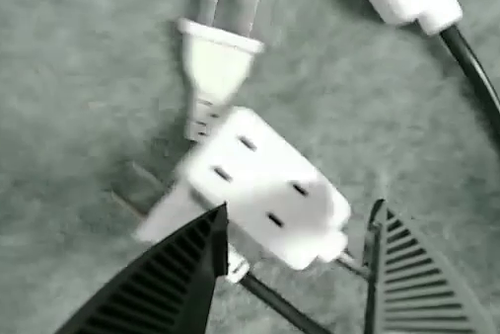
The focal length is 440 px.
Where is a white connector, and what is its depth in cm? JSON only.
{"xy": [219, 54], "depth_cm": 14.0}
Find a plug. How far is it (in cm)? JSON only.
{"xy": [283, 203], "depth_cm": 14.0}
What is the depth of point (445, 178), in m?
0.15
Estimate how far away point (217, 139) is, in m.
0.14
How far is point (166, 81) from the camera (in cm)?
15.2
